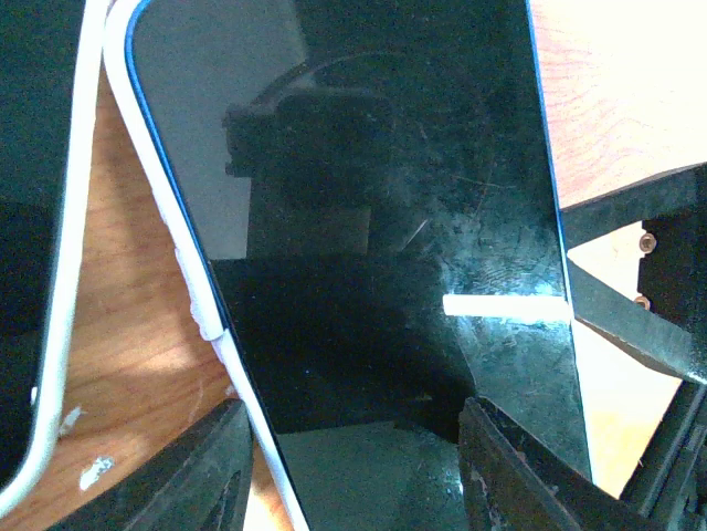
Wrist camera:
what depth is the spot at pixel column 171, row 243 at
About 3.6 in.
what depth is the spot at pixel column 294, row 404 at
About 3.5 in.
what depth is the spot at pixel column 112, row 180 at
About 3.3 in.
